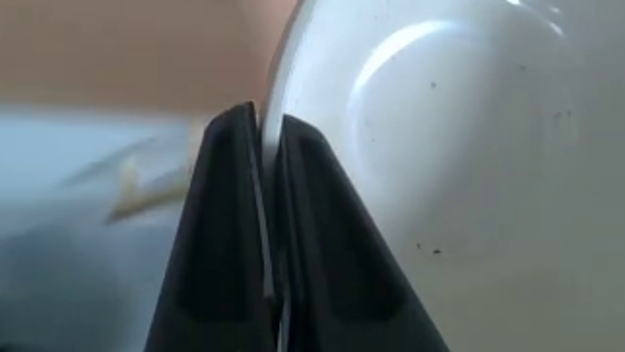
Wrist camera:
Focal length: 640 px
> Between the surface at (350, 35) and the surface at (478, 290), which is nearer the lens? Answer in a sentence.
The surface at (350, 35) is the nearer one.
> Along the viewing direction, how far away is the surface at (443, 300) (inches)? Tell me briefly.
Roughly 6.6 inches.
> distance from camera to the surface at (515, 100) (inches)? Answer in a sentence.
I'd estimate 6.8 inches.
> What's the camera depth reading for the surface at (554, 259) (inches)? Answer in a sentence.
It's about 6.9 inches away.
